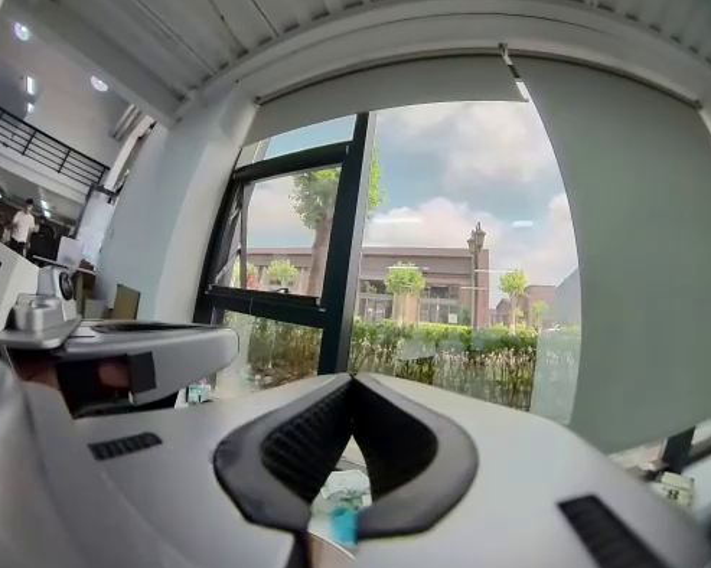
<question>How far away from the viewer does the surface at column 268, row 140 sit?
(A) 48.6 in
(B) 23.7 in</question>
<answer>A</answer>
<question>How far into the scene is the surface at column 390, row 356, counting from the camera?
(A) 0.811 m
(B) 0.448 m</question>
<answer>A</answer>
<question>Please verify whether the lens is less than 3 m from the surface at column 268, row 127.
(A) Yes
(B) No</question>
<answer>A</answer>
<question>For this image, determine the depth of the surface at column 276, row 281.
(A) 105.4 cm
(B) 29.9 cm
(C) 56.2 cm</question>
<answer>A</answer>
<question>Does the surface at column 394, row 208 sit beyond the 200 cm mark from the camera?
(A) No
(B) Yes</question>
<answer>A</answer>
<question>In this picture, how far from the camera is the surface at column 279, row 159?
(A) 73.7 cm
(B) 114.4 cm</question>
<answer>B</answer>
